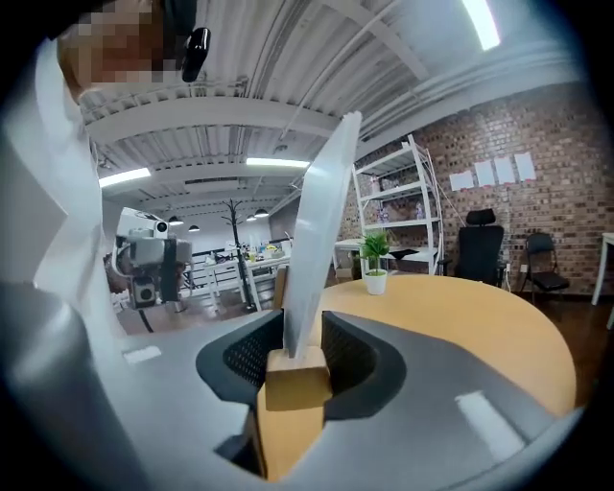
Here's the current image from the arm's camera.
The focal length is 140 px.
Give the depth of the spot at pixel [248, 142] relative to the camera. (Unit: metres) A rough figure will do. -> 2.5
From the spot at pixel [297, 183], how far is the spot at pixel [389, 165] in metres? A rough figure will do. -> 3.3
what is distance between the spot at pixel [396, 117] and the spot at pixel [303, 170]
(Unit: metres) A rough figure will do. -> 2.8
Find the depth of the spot at pixel [301, 143]. (Unit: metres) A rough figure will do. -> 2.9
